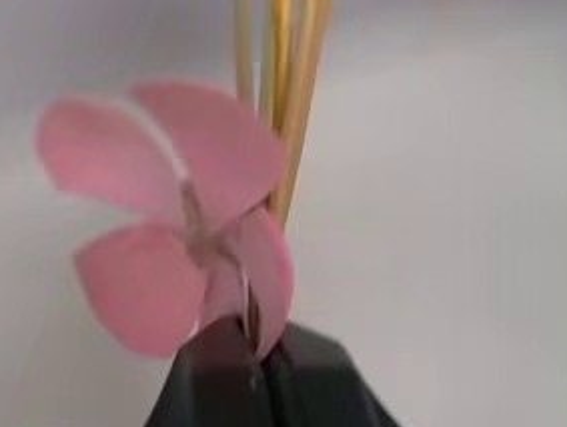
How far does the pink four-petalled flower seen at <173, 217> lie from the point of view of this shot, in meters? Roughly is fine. Maybe 0.10 m.
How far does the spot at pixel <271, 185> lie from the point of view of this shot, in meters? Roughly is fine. Maybe 0.09 m.
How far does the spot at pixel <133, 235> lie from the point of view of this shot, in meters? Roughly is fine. Maybe 0.10 m.
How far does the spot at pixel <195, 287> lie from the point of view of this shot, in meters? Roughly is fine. Maybe 0.10 m.
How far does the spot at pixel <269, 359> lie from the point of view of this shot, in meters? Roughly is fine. Maybe 0.08 m.
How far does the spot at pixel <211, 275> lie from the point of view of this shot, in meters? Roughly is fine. Maybe 0.10 m.
